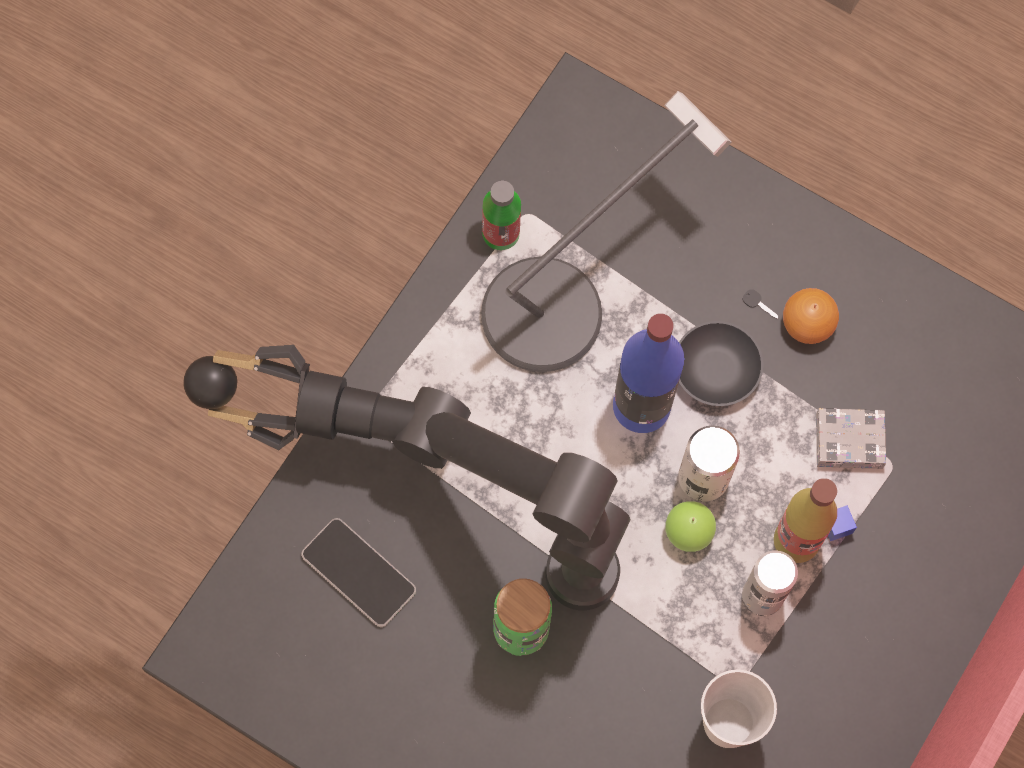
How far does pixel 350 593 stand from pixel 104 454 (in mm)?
1053

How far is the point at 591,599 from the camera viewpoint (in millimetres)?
2726

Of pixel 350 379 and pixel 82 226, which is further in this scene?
pixel 82 226

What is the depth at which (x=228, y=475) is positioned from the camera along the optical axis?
3671 millimetres

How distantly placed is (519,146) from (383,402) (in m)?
0.465

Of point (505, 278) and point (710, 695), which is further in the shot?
point (505, 278)

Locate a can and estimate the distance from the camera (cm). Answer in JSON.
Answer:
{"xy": [708, 463], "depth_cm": 269.4}

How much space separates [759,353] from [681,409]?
0.124 meters

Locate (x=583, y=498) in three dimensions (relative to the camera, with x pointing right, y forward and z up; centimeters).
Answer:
(7.9, 243.2, -12.7)

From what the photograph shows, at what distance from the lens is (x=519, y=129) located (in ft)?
9.745

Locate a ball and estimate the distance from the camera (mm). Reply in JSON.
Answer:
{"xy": [209, 383], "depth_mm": 2701}

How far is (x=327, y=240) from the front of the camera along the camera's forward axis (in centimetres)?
380.9

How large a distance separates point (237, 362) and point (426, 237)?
1.147 metres

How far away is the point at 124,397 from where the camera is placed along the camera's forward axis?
3.711 meters

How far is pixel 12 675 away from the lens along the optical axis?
3.557 m

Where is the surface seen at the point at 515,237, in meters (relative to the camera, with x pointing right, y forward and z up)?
(0.005, 2.891, 0.193)

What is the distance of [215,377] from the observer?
270.3 centimetres

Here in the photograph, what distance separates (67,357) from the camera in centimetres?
373.2
